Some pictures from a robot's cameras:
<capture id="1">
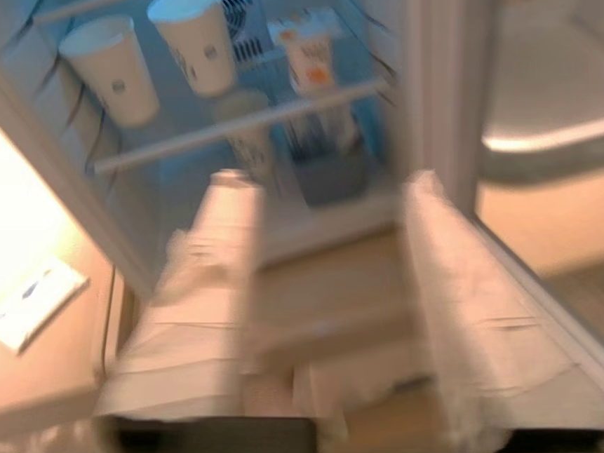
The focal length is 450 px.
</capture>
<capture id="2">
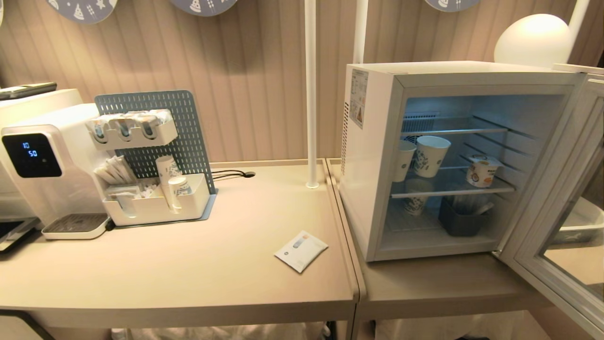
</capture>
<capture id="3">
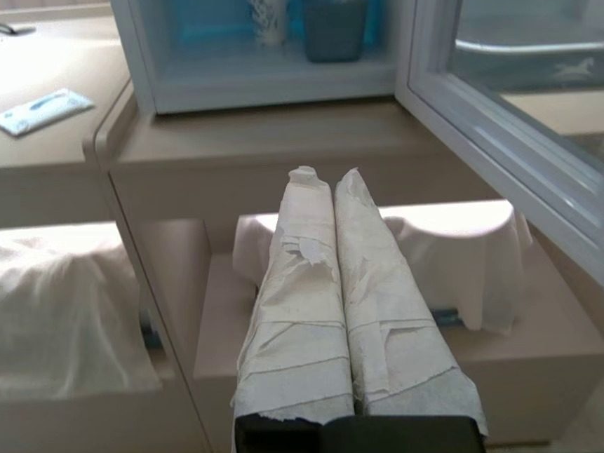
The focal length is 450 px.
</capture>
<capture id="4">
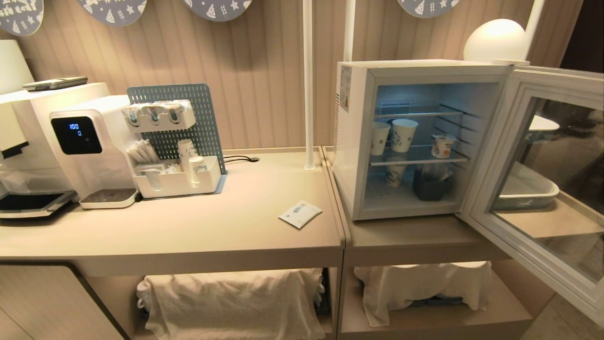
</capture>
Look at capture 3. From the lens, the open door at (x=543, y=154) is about 38.8 centimeters away.
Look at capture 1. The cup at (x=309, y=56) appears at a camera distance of 41.0 centimeters.
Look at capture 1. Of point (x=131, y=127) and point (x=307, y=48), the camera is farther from point (x=131, y=127).
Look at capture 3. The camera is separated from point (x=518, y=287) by 88.5 centimeters.
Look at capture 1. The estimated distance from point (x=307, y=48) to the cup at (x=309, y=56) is 0.8 centimeters.
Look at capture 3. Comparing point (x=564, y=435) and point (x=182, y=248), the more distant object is point (x=564, y=435).
